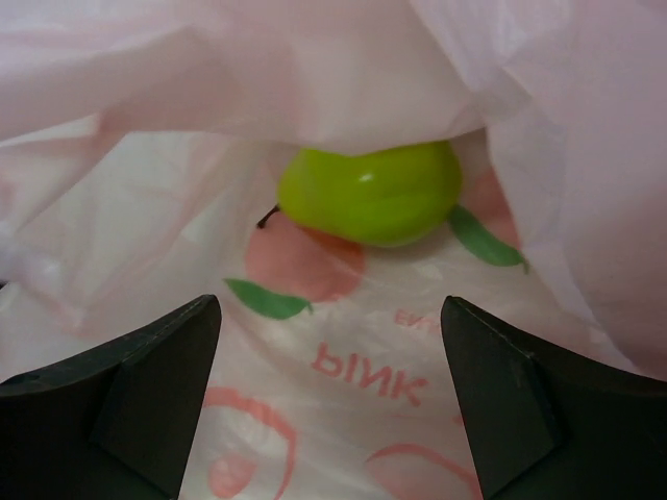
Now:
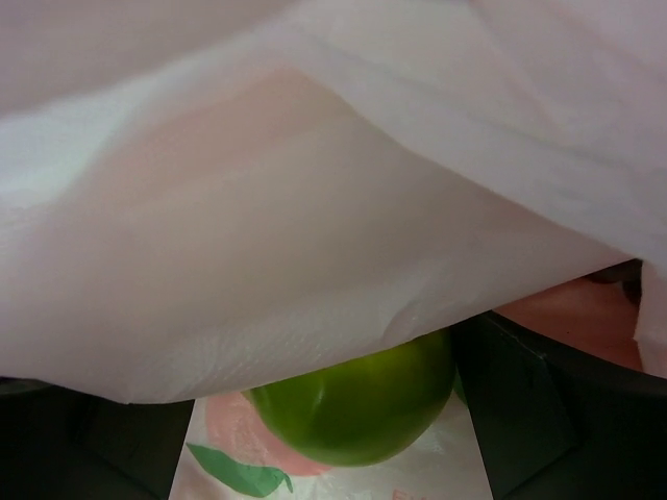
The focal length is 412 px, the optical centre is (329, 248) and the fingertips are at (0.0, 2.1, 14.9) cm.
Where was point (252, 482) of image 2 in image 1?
[279, 308]
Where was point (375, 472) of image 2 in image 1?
[384, 295]
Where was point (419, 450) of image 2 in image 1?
[423, 276]
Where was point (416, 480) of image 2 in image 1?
[417, 300]
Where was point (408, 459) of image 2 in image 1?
[413, 282]
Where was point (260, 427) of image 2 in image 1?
[291, 264]
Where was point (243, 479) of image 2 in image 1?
[271, 305]
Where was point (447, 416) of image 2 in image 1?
[446, 254]
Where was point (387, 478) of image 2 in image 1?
[393, 298]
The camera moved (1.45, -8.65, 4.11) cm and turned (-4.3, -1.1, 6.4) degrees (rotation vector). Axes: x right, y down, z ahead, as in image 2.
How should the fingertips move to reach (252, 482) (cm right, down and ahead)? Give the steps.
Same point in image 1: (279, 308)
Lens distortion: small
With the camera's turn undone = (279, 308) rotated by (4.3, 1.1, -6.4) degrees = (293, 281)
Shift in y = 281 - 482 = -201 px
Pixels from centre = 281 - 248 = 33 px
Depth = (focal length · move down - pixels from centre · move ahead) / shift = (412 · (-8.65) - 33 · 4.11) / (-201) = (-3563.8 - 135.63) / (-201) = -3699.43 / (-201) = 18.4 cm
Right of the camera ≈ -3.5 cm
Down from the camera ≈ 10.6 cm
From the fingertips = (right, down, depth) - fingertips = (-3.5, 10.6, 18.4) - (0.0, 2.1, 14.9) = (-3.5, 8.5, 3.5) cm
Between the fingers? no
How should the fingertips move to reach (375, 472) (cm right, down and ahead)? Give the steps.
Same point in image 1: (384, 295)
Lens distortion: small
With the camera's turn undone = (384, 295) rotated by (4.3, 1.1, -6.4) degrees = (395, 257)
Shift in y = 257 - 472 = -215 px
Pixels from centre = 257 - 248 = 9 px
Depth = (focal length · move down - pixels from centre · move ahead) / shift = (412 · (-8.65) - 9 · 4.11) / (-215) = (-3563.8 - 36.99) / (-215) = -3600.79 / (-215) = 16.7 cm
Right of the camera = (x - centre x) · depth / focal length = (375 - 329) · 16.7 / 412 = 1.9 cm
Down from the camera = (y - centre y) · depth / focal length = (472 - 248) · 16.7 / 412 = 9.1 cm
From the fingertips = (right, down, depth) - fingertips = (1.9, 9.1, 16.7) - (0.0, 2.1, 14.9) = (1.9, 7.0, 1.8) cm
Between the fingers? no
